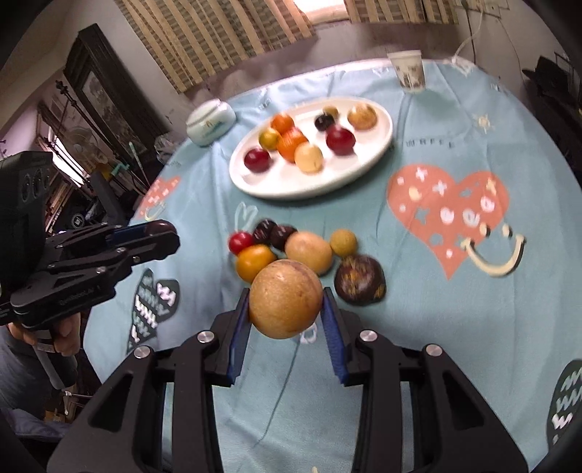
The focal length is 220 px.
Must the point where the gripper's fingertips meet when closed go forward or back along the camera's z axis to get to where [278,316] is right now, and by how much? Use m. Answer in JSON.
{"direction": "back", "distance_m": 0.034}

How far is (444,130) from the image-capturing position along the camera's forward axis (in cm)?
23.8

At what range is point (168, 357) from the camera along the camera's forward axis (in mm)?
64

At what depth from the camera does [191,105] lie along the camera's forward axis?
3.979 ft

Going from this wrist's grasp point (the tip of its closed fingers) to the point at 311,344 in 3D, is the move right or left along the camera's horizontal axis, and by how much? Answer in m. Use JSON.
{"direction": "right", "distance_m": 0.020}

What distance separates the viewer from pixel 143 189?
171.9cm

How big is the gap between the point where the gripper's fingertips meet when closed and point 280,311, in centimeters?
3.4

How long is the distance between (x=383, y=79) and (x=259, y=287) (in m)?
0.517

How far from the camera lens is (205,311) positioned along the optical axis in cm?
24.2

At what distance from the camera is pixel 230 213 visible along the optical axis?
1.029ft

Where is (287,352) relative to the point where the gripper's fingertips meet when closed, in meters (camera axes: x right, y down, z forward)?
(-0.002, 0.067, 0.055)

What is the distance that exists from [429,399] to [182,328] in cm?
27.0

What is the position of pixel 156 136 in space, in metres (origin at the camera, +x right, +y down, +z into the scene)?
(-0.990, -0.760, 1.339)

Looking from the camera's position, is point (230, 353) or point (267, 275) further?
point (267, 275)

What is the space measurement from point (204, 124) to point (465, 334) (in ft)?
1.961

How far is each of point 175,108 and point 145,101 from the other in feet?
0.898

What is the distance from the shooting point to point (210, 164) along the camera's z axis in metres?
0.437

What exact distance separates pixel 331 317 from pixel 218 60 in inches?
52.46

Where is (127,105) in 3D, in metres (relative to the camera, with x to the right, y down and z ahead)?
(-1.121, -0.918, 1.046)

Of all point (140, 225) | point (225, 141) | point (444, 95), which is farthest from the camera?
point (225, 141)

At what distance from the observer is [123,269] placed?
11.4cm

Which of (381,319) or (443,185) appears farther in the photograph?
(443,185)

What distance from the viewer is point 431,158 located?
0.226m

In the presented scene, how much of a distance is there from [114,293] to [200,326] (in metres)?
0.149

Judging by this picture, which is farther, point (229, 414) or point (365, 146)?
point (365, 146)

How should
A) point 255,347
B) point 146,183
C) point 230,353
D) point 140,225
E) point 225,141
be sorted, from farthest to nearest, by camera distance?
point 146,183 > point 225,141 > point 255,347 > point 140,225 > point 230,353

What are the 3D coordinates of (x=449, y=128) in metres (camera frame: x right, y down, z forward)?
(0.236, -0.159, 0.235)
